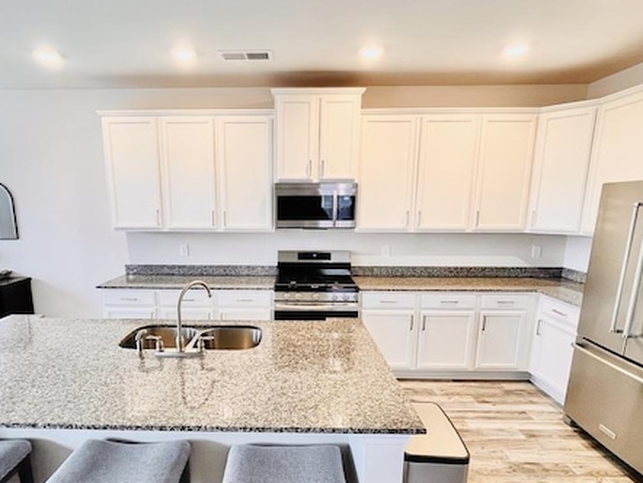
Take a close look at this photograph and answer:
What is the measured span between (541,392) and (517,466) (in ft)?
4.21

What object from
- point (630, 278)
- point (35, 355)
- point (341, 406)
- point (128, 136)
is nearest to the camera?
point (341, 406)

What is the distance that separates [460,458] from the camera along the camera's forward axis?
4.82ft

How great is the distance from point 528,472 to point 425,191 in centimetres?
236

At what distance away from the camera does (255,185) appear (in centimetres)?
364

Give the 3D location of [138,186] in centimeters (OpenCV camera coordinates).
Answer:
(-174, -50, 357)

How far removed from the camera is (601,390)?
8.61 ft

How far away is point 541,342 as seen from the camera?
11.4ft

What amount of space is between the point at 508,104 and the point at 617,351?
2490mm

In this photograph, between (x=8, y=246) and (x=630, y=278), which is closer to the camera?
(x=630, y=278)

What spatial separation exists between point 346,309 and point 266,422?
2295mm

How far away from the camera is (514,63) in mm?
3407

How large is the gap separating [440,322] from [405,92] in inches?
87.0

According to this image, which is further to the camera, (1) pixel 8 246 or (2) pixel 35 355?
(1) pixel 8 246

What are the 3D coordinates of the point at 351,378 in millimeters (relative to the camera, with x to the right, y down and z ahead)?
(115, 566, 1538)

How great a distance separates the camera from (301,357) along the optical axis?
176 centimetres

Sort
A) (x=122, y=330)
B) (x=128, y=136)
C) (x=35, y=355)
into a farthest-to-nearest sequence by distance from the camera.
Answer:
(x=128, y=136) > (x=122, y=330) > (x=35, y=355)

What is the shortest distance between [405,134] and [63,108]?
3329 mm

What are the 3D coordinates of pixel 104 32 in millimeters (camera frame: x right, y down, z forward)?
(-1418, -1333, 2533)

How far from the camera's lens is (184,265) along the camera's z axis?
13.0 ft

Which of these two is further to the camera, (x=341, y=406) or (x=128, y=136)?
(x=128, y=136)

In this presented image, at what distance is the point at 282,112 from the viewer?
349 centimetres

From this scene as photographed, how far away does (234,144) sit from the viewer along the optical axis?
3.60 metres
